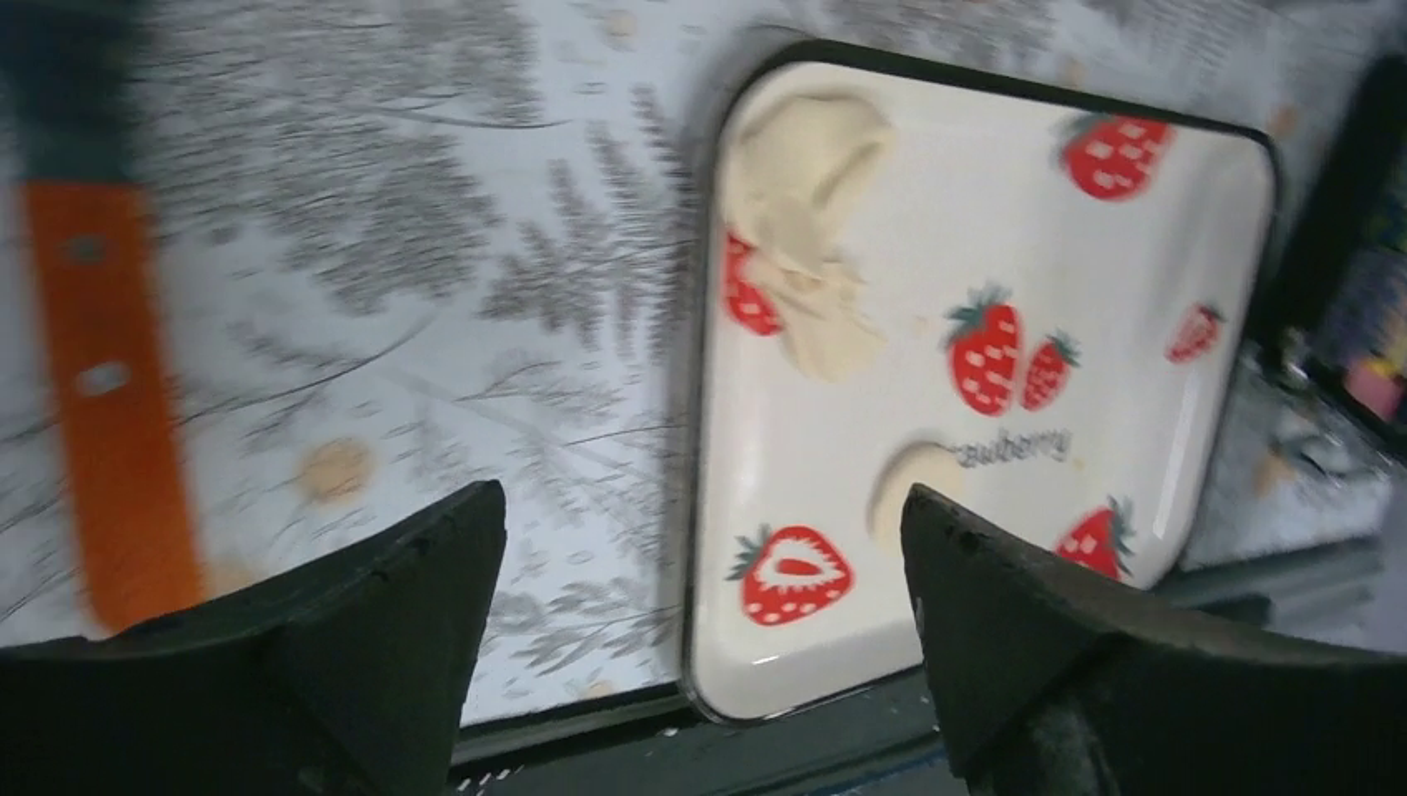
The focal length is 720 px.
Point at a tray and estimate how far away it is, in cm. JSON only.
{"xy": [984, 249], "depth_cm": 31.0}
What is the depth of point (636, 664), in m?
0.285
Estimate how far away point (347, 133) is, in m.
0.193
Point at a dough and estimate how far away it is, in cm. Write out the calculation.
Location: (925, 465)
Opposite edges: (872, 531), (951, 453)
Span in the image = √((951 − 872)² + (531 − 453)²) = 111 px
Real span ≈ 5.3 cm
Depth = focal length × real span / span in the image = 720 × 5.3 / 111 = 34.4 cm
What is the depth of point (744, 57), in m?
0.239
